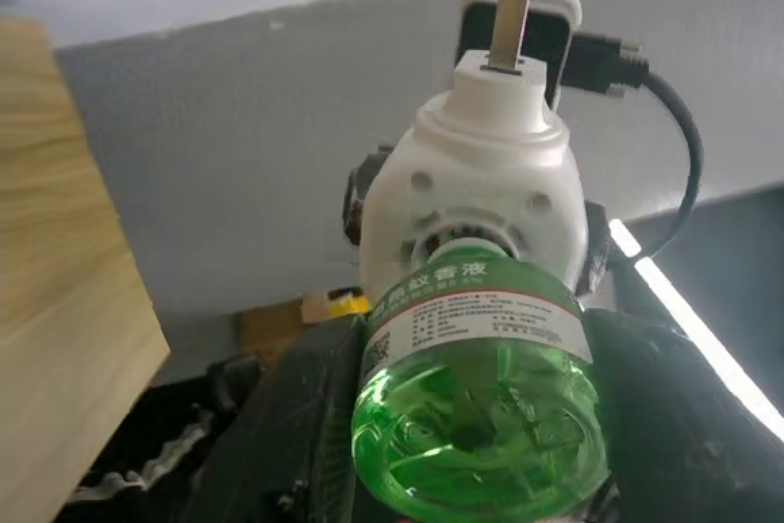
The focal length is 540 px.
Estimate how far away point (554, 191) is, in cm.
11.5
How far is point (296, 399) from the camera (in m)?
0.070
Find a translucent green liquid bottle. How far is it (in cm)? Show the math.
Position in the image: (476, 431)
Endpoints: (357, 404), (584, 372)
Size in pixels = sqrt((584 - 357)^2 + (404 - 372)^2) = 229 px
True size ≈ 3.3 cm
Distance = focal length * true size / size in pixels = 540 * 3.3 / 229 = 7.8 cm
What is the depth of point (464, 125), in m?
0.117
